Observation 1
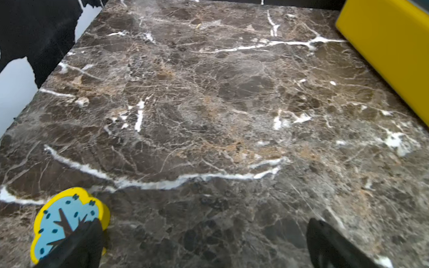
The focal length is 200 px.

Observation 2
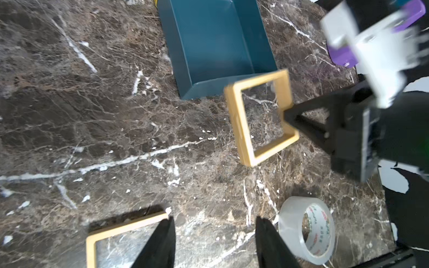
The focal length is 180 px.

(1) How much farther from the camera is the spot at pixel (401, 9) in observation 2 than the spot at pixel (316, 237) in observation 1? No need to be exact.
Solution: 3 centimeters
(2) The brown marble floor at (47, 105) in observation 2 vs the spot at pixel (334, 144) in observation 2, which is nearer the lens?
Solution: The spot at pixel (334, 144) in observation 2
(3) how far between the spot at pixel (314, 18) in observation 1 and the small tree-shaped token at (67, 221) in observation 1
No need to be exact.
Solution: 40 centimeters
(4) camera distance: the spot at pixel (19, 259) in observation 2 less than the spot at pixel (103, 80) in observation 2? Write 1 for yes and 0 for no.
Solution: 1
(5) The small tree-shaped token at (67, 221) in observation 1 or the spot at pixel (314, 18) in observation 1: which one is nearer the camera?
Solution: The small tree-shaped token at (67, 221) in observation 1
